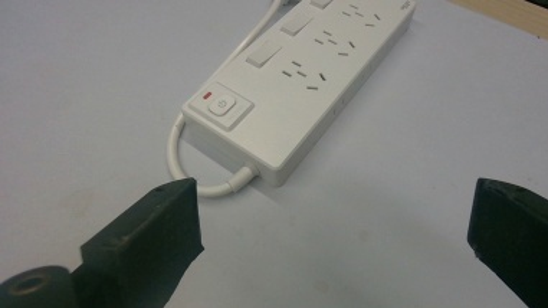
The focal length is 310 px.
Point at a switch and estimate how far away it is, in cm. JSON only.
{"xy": [269, 48], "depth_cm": 24.4}
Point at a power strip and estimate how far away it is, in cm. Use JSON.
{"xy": [261, 111], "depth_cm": 21.5}
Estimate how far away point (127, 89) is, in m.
0.251
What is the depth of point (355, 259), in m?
0.195
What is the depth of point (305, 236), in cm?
20.1
